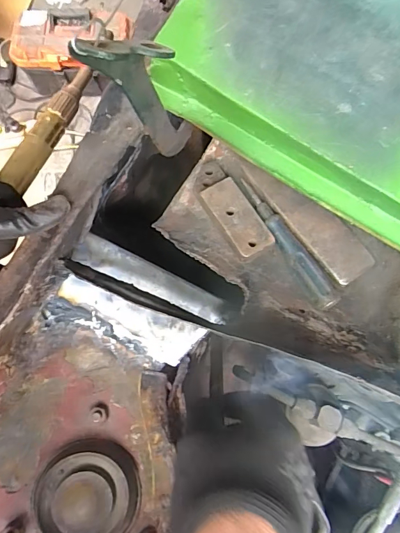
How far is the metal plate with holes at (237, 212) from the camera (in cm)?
40.0
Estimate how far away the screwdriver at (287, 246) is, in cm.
39.6
